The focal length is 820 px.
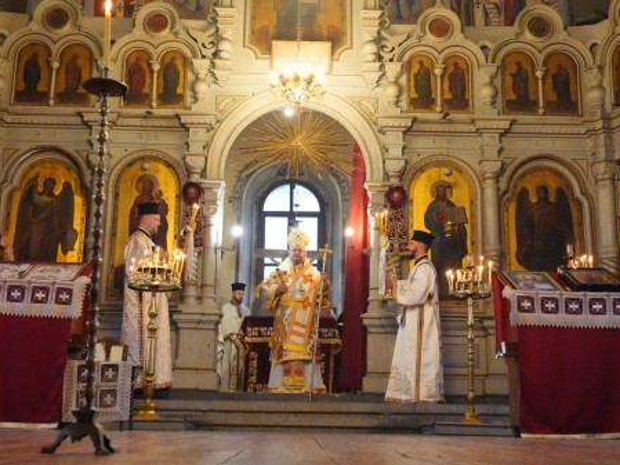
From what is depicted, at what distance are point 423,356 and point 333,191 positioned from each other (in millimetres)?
7838

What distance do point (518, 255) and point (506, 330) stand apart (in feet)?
13.2

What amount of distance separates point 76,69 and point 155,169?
1.95 m

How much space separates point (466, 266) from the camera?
29.7 ft

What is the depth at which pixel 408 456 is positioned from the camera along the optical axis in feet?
12.3

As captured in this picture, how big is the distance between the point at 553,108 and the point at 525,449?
27.6 feet

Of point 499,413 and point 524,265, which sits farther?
point 524,265

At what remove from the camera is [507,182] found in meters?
11.8

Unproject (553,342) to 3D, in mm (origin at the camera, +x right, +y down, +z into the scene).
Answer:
(2142, 974, 7274)

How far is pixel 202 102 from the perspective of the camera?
11.8 metres

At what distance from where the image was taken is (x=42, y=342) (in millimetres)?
7069

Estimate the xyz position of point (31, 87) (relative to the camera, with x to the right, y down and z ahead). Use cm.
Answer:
(-409, -213, 1200)

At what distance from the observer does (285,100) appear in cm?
1194

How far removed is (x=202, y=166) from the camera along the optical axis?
11.6 meters

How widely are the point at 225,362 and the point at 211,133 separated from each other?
4.24 m

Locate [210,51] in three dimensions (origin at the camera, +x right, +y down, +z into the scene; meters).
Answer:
(-1.47, -2.67, 12.11)

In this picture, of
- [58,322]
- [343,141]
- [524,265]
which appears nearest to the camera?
[58,322]

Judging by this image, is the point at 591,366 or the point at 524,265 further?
the point at 524,265

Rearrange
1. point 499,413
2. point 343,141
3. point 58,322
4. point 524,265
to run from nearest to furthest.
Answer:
point 58,322 → point 499,413 → point 524,265 → point 343,141

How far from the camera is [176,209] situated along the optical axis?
1167 cm

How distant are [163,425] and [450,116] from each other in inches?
263

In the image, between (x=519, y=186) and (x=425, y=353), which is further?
(x=519, y=186)

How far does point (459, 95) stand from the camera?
12.1 m
